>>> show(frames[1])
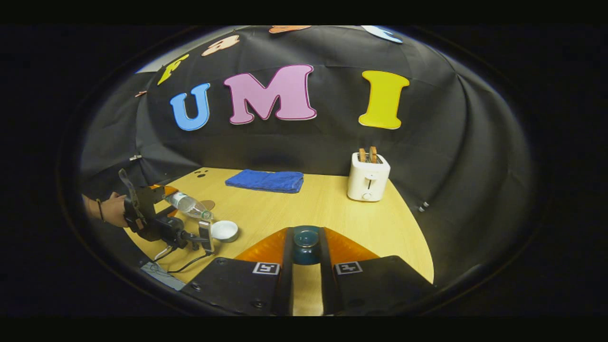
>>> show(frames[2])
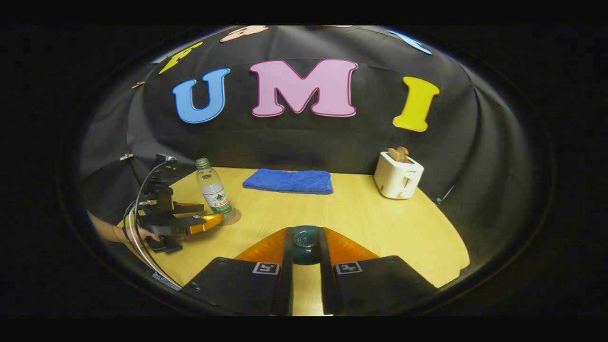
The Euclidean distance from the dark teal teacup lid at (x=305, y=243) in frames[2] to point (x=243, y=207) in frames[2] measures 15 in.
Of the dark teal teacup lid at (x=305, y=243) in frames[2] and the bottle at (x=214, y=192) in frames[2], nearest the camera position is the dark teal teacup lid.
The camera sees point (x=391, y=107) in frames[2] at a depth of 15 in.
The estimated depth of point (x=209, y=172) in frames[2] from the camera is 11 in.
